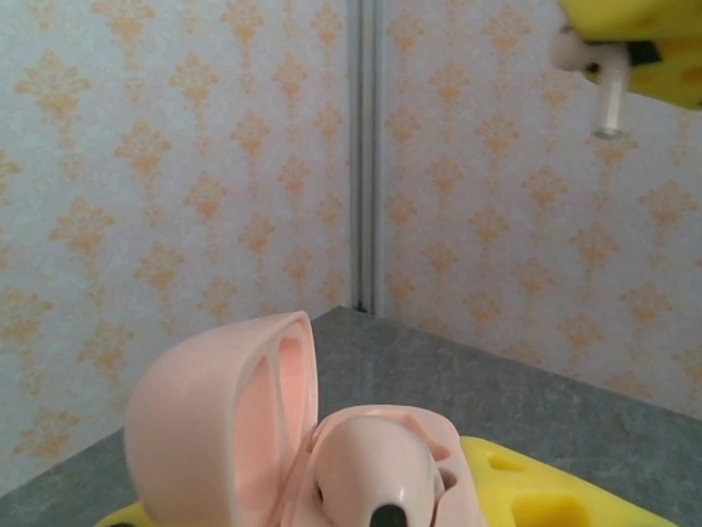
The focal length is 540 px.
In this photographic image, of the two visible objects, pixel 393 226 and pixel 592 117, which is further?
pixel 393 226

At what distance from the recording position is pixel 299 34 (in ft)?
2.198

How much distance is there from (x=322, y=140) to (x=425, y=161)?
0.487ft

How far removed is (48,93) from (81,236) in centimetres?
12.6

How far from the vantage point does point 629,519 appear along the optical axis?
0.063 metres

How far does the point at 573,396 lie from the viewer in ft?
2.019

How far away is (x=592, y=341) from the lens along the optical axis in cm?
68.6

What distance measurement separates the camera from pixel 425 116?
29.08 inches

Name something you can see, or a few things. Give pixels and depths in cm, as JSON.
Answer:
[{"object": "pink charging case", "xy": [221, 433], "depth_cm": 5.1}]

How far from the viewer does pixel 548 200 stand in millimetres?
668

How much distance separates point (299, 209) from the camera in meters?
0.738

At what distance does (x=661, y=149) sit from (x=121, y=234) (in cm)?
57.9

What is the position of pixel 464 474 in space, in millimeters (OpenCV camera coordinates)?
(15, 28, 69)

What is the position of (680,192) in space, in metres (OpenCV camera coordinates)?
(0.367, -0.079, 0.576)

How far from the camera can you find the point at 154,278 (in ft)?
1.894

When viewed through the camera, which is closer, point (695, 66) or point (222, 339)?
point (222, 339)

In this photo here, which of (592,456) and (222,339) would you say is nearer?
(222,339)

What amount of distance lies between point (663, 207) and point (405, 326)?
1.217 ft
